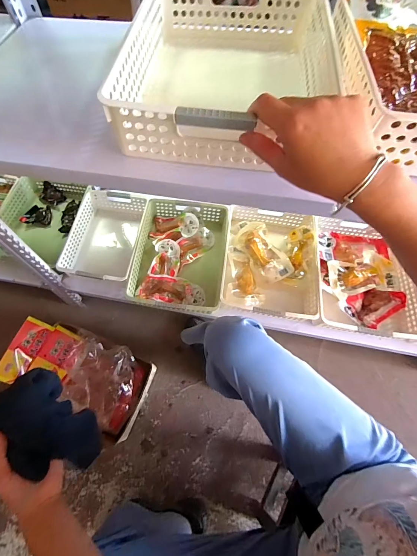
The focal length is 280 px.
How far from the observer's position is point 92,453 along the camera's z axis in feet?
1.585

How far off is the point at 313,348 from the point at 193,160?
82.5 cm

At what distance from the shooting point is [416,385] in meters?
0.977

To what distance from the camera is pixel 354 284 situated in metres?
0.850

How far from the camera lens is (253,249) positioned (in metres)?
0.844

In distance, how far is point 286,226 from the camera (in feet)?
3.051

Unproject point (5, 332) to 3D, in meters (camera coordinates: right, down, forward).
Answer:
(-0.749, 0.196, 0.962)

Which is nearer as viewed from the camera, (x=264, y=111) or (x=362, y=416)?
(x=264, y=111)

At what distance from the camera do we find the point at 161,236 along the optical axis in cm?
88.0

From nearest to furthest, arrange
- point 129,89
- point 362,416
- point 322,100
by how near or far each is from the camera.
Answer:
point 322,100 < point 129,89 < point 362,416

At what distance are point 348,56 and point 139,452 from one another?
993 mm

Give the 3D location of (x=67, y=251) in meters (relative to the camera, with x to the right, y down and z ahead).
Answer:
(-0.430, -0.082, 0.796)

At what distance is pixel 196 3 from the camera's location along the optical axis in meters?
0.428

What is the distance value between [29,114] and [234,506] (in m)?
1.004

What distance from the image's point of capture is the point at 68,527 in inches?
14.41

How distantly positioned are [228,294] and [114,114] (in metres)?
0.585

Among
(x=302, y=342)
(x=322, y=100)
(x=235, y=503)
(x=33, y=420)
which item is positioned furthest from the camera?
(x=302, y=342)

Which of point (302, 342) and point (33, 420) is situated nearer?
point (33, 420)

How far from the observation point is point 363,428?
1.671 ft

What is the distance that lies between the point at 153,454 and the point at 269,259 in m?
0.659

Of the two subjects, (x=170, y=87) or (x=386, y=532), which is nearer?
(x=386, y=532)

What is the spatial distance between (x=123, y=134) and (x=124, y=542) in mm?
561

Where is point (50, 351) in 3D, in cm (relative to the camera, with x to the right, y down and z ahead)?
(-48.7, 22.1, 82.1)
